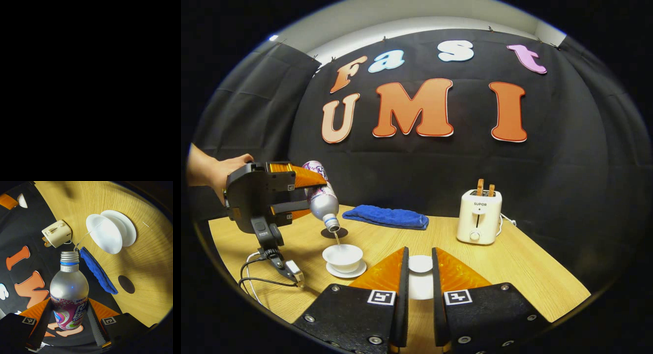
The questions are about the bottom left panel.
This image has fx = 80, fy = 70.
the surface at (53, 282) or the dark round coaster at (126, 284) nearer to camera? surface at (53, 282)
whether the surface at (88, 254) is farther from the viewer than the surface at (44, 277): No
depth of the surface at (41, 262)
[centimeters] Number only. 53.9
